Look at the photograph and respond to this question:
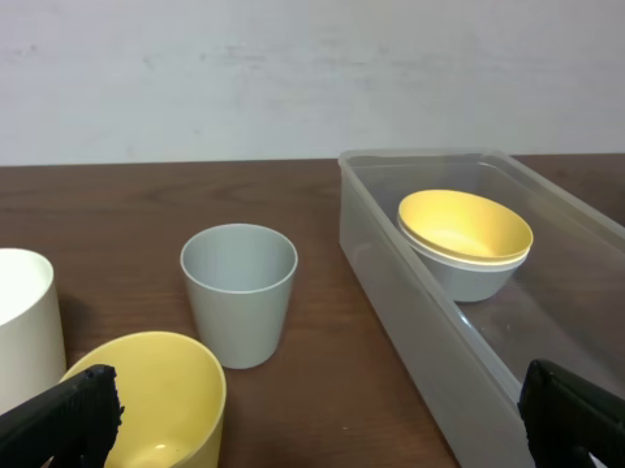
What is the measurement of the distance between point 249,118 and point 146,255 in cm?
25.5

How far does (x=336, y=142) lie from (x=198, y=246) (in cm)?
37.5

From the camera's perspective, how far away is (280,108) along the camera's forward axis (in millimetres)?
577

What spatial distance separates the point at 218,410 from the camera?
0.200 m

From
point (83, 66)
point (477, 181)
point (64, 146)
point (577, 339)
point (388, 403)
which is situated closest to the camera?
point (388, 403)

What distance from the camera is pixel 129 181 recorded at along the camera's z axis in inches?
20.84

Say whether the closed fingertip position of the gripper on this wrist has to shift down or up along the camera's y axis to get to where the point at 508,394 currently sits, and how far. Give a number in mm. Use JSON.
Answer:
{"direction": "down", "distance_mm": 38}

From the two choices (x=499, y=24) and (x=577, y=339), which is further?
(x=499, y=24)

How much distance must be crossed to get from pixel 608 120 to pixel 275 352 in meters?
0.718

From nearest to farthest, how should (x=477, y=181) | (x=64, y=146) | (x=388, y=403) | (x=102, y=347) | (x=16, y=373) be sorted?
(x=102, y=347) < (x=16, y=373) < (x=388, y=403) < (x=477, y=181) < (x=64, y=146)

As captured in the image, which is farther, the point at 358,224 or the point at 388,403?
the point at 358,224

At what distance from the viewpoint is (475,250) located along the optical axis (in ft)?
1.335

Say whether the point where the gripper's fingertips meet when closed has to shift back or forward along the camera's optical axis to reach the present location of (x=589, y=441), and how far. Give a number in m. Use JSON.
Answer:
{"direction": "back", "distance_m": 0.023}

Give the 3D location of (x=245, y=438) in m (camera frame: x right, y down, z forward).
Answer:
(-0.042, 0.128, 0.263)

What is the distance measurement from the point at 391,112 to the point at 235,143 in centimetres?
23.0

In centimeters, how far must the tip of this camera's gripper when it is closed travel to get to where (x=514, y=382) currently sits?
14.1

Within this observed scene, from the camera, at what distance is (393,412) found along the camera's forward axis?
0.287m

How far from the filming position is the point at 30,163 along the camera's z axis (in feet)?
1.780

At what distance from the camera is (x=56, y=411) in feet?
0.241

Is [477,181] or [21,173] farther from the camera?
[21,173]

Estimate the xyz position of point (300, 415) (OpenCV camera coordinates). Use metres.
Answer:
(-0.008, 0.120, 0.279)

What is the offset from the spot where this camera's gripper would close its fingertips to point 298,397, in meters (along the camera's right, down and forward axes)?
(-0.008, 0.079, 0.197)

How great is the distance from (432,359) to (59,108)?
1.693 ft

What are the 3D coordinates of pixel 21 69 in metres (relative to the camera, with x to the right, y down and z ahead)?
(-0.336, -0.190, 0.482)

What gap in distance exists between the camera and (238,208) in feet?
1.632

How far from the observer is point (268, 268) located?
317 millimetres

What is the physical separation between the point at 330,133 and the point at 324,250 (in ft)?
0.781
